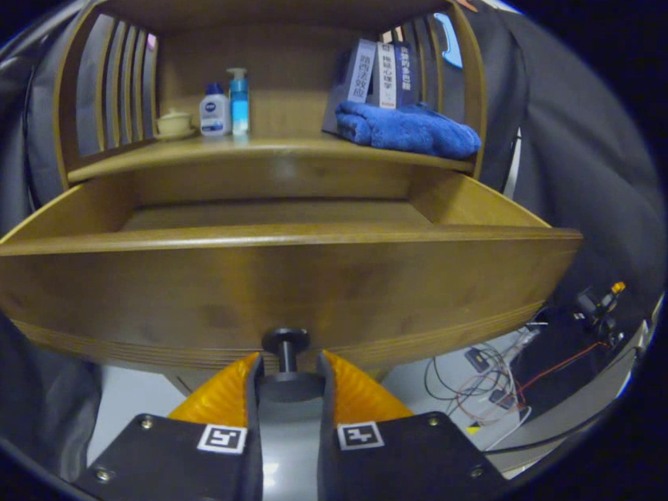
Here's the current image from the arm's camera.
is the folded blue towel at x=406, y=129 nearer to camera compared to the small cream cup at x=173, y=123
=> yep
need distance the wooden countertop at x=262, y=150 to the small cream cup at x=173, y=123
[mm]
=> 317 millimetres
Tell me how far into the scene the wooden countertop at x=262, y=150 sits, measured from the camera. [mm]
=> 242 millimetres
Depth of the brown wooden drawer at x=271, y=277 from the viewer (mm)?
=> 116 millimetres
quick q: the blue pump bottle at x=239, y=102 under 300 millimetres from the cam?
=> nope
